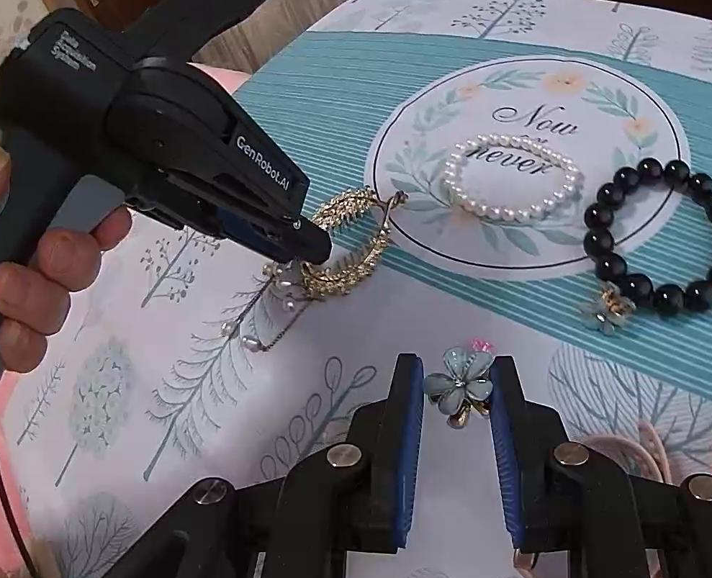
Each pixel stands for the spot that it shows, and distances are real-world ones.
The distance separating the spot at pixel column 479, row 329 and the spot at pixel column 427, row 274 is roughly 0.042 m.
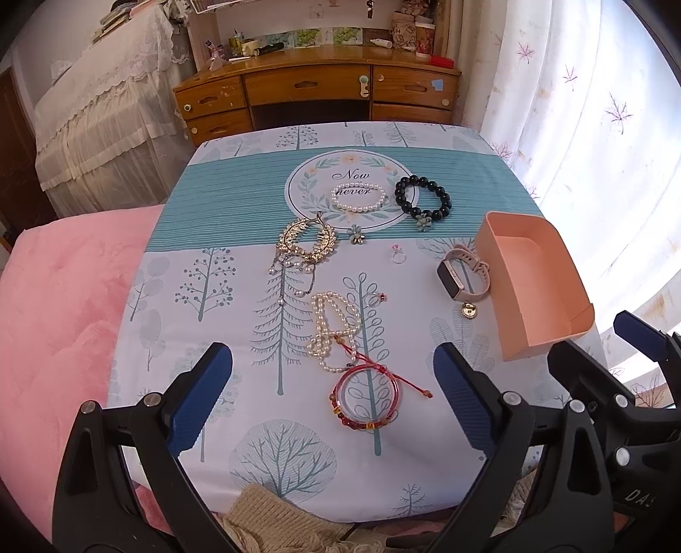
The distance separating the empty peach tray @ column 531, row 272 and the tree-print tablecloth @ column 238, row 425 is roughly 0.398 m.
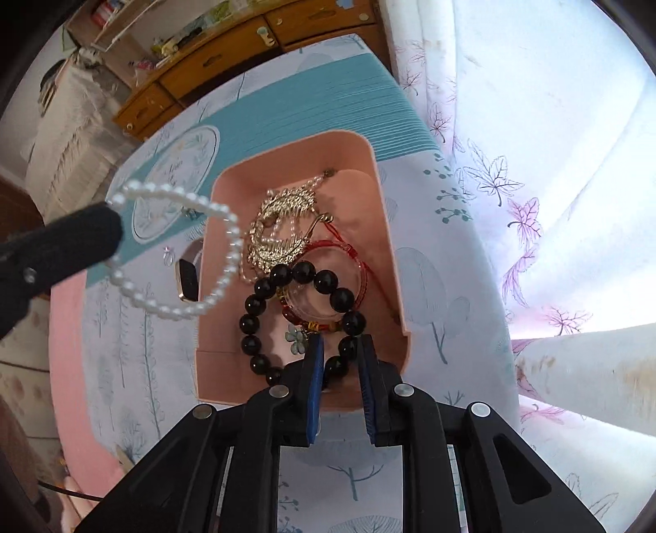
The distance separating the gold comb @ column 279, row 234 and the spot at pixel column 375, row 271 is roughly 0.085 m.
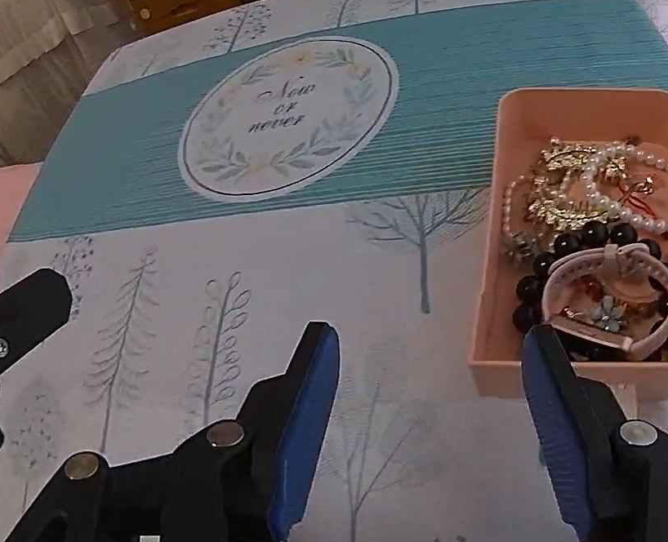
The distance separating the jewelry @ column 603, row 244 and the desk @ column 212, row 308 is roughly 0.243 m.
